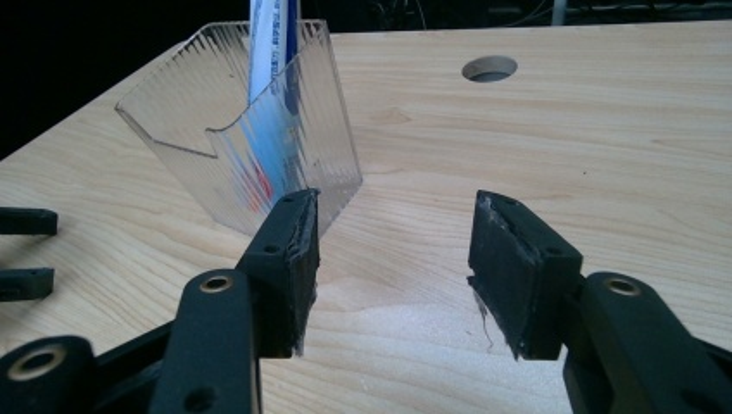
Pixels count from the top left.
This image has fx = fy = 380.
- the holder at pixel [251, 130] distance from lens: 17.9cm
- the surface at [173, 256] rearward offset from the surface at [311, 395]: 9.3cm
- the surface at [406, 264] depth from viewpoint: 22.2cm
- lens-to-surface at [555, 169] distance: 24.7cm
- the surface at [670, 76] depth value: 28.4cm
